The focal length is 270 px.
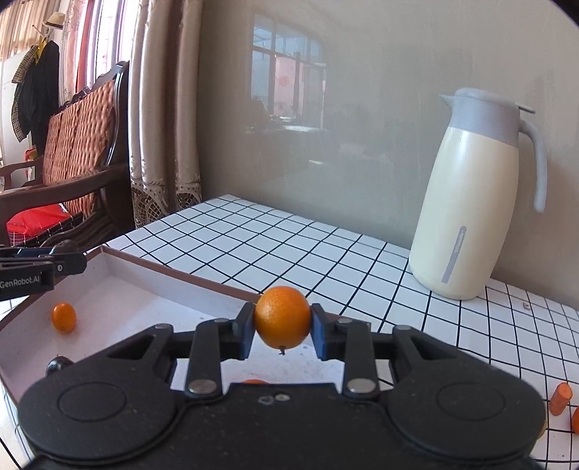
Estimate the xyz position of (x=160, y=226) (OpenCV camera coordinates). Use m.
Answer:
(-0.225, -0.036, 0.461)

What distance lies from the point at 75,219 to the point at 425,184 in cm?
96.9

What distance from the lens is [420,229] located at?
0.34m

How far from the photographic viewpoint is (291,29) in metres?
0.41

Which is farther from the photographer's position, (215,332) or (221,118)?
(221,118)

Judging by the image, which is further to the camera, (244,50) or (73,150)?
(73,150)

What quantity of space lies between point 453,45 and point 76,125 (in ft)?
4.39

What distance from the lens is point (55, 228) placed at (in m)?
0.62

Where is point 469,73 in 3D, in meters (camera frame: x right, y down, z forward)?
(0.294, -0.274, 0.283)

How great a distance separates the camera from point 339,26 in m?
0.36

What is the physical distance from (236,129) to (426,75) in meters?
0.42

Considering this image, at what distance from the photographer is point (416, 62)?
0.33 metres

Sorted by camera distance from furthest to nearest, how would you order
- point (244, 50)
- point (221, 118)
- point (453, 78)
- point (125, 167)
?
1. point (125, 167)
2. point (221, 118)
3. point (244, 50)
4. point (453, 78)

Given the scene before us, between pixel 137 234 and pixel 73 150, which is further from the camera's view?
pixel 73 150

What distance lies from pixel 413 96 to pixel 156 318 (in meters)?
0.48

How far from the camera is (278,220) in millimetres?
508

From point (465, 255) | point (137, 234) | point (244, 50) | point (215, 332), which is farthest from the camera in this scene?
point (244, 50)

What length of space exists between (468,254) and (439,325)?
9.5cm

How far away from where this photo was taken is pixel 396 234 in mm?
461

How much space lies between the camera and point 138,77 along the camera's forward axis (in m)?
0.48

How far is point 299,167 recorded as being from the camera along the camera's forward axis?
52.5 centimetres

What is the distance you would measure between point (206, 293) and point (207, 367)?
0.667 ft

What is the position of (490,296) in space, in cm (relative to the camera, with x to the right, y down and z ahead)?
(31.4, 7.6, 31.5)
